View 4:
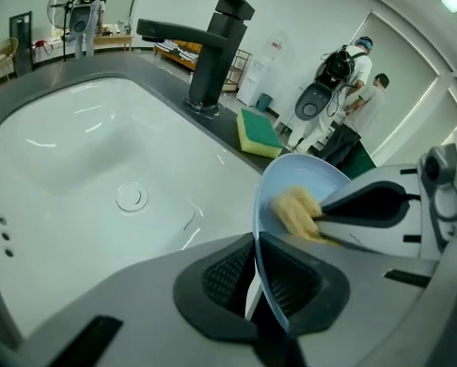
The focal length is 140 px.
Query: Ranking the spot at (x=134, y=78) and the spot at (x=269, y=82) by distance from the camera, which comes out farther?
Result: spot at (x=269, y=82)
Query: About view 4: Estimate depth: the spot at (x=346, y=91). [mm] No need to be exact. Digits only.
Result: 973
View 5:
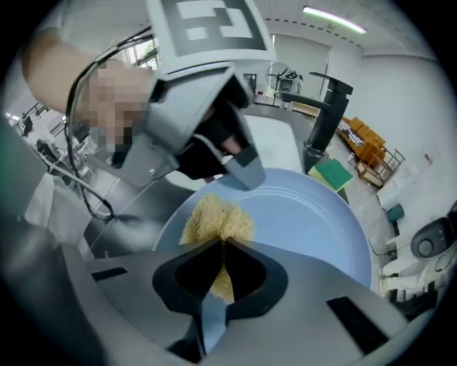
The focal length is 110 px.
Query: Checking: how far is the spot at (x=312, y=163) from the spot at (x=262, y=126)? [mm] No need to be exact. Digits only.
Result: 257
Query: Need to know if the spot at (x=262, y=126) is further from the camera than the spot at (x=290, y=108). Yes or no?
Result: No
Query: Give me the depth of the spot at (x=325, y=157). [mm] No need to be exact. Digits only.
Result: 215
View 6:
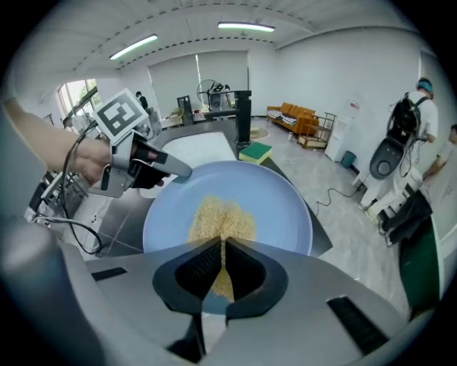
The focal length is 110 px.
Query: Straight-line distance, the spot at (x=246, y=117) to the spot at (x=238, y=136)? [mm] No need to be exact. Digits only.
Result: 70
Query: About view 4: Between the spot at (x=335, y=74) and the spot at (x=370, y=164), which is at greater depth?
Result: spot at (x=370, y=164)
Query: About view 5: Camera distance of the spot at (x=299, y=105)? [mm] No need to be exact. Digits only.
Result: 2254
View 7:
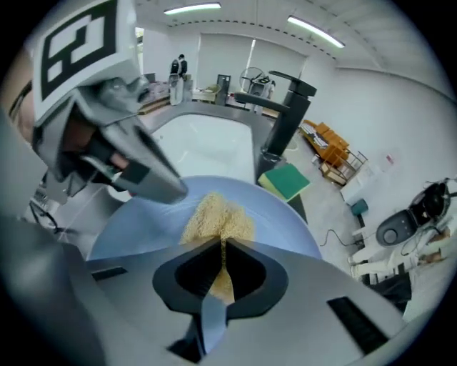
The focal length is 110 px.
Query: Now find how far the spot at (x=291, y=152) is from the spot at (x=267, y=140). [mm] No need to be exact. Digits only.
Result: 2122
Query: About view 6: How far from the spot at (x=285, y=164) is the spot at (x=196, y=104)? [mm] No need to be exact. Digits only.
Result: 3471
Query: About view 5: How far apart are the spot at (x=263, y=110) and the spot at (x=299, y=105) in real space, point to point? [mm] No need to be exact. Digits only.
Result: 3105
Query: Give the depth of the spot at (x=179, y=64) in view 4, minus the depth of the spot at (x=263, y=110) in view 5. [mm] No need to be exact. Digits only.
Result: 1854
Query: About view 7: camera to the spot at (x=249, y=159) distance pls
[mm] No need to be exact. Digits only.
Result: 265
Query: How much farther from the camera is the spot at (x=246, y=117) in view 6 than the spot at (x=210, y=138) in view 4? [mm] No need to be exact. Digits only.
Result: 104
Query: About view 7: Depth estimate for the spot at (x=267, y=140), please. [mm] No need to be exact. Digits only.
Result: 251
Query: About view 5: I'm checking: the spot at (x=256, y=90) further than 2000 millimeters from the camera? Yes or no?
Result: Yes
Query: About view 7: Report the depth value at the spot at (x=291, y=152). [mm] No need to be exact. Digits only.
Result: 1936
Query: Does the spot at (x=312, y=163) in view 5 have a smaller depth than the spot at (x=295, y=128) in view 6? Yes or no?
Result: Yes
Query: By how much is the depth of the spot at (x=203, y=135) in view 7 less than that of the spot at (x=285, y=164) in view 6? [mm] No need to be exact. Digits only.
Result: 1191
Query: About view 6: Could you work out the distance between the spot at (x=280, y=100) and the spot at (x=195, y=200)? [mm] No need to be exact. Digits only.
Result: 4373
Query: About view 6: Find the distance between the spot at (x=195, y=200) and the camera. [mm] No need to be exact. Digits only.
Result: 207
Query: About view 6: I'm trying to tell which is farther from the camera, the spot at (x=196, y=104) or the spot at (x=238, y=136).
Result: spot at (x=196, y=104)
